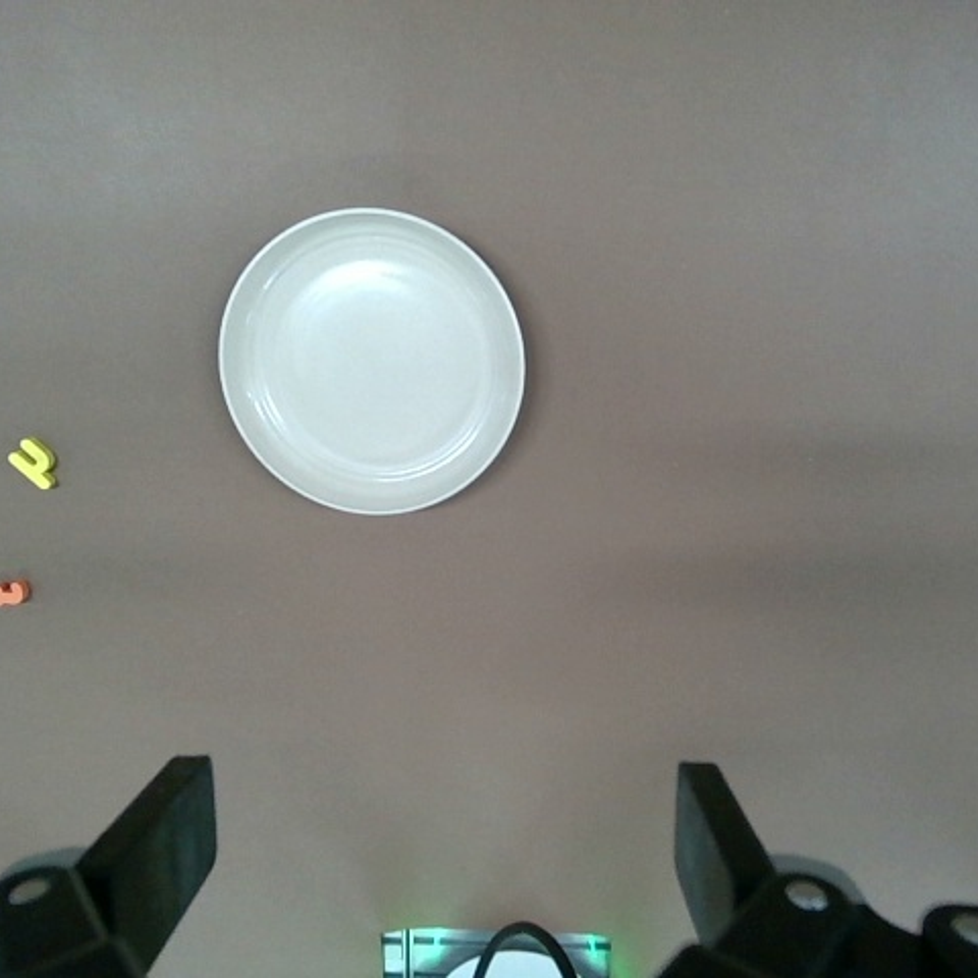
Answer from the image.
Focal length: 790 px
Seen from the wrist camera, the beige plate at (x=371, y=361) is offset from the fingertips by 7.5 centimeters left.
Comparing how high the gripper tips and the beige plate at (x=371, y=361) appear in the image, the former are lower.
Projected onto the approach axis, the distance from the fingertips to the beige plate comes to 38.3 centimeters.
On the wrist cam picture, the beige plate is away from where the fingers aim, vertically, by 10.4 centimeters up.
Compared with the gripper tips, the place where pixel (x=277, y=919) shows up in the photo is lower.
